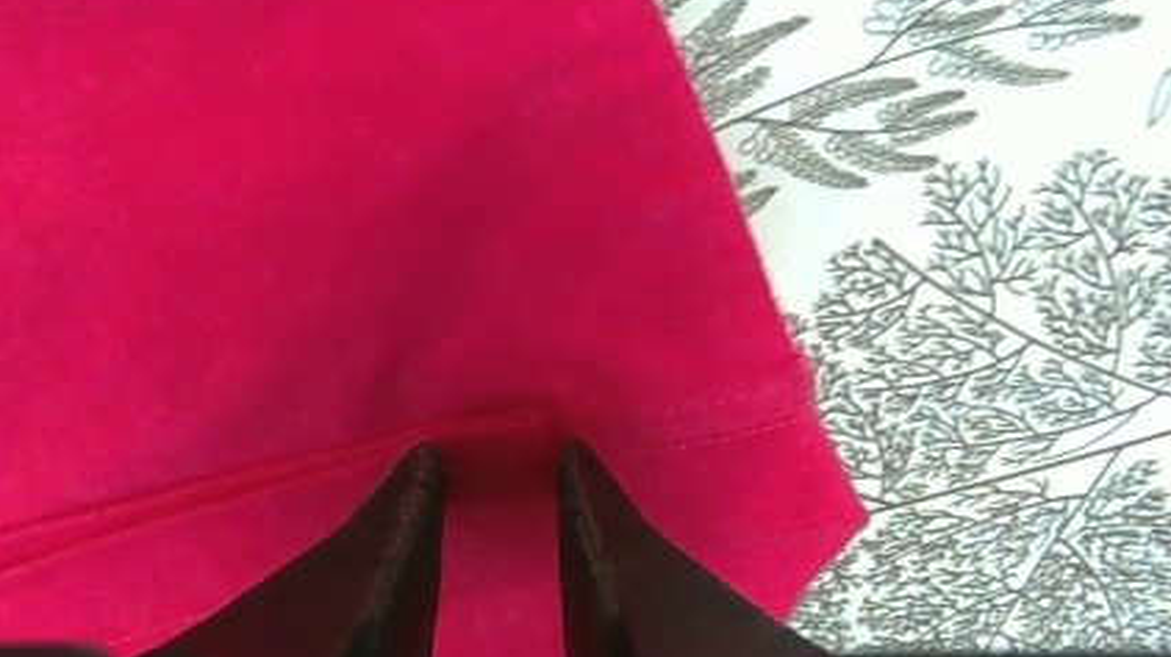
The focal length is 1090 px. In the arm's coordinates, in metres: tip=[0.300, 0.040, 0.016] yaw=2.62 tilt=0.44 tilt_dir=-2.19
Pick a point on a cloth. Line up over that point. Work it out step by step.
Cloth: pixel (159, 106)
Where the gripper would land: (498, 462)
Gap right in the picture: about -0.039 m
Gap up in the picture: about 0.050 m
Picture right, in the arm's axes = (cos(yaw), sin(yaw)) = (cos(2.62), sin(2.62)) = (-0.867, 0.498)
Picture up, in the arm's axes = (-sin(yaw), cos(yaw)) = (-0.498, -0.867)
Move = gap right * picture right + gap up * picture up = -0.039 * (-0.867, 0.498) + 0.050 * (-0.498, -0.867) = (0.009, -0.063) m
New position = tip + move = (0.300, 0.040) + (0.009, -0.063) = (0.309, -0.023) m
Distance to move = sqrt(0.009^2 + (-0.063)^2) = 0.064 m
Lined up before moving (within 0.02 m)? 0.064 >= 0.02, so no
